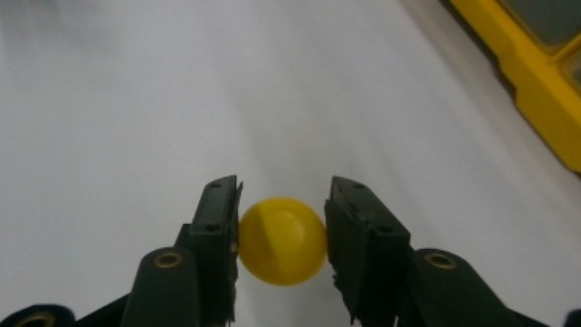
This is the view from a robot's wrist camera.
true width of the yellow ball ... 2.2 cm.
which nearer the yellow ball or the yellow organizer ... The yellow ball.
